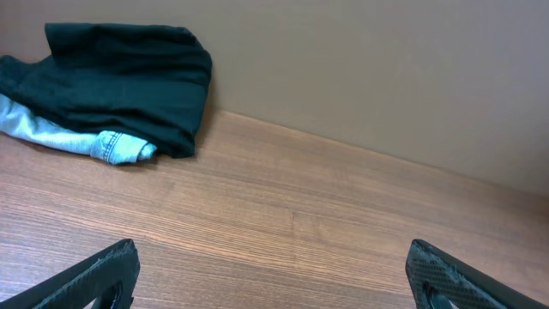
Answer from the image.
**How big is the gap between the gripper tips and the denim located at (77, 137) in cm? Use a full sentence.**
From the fingertips, the distance to the denim located at (77, 137) comes to 36.0 cm.

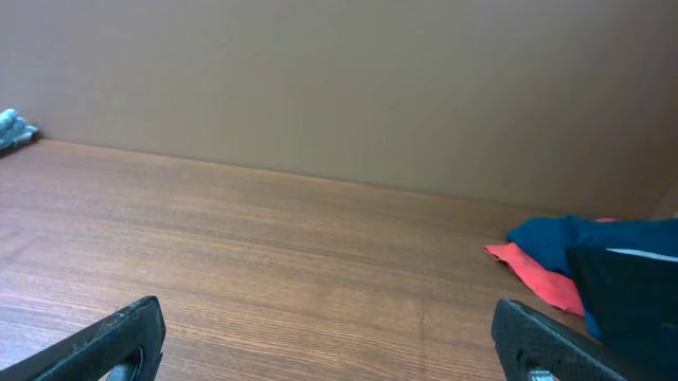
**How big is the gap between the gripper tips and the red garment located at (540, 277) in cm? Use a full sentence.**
From the fingertips, the distance to the red garment located at (540, 277) comes to 42.3 cm.

